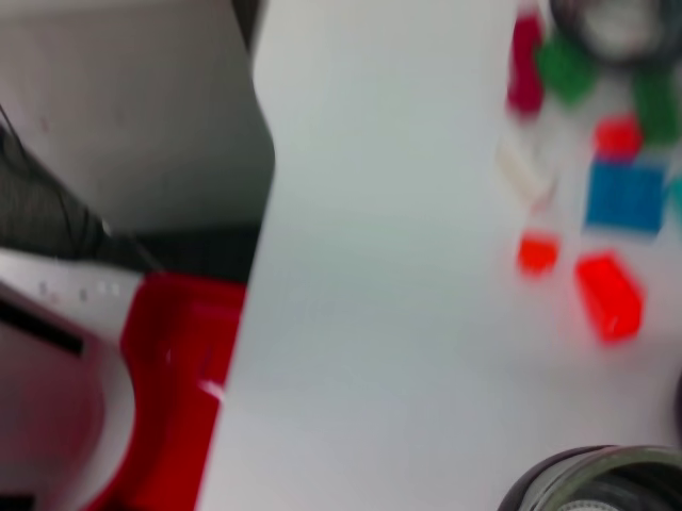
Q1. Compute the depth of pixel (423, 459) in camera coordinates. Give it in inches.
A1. 10.7 in

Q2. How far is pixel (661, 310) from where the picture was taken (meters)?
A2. 0.281 m

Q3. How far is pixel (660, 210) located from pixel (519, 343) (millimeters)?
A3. 84 mm

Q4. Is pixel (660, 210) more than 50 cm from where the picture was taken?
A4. no

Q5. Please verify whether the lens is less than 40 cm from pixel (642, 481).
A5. yes

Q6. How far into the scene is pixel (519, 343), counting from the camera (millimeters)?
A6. 282 mm

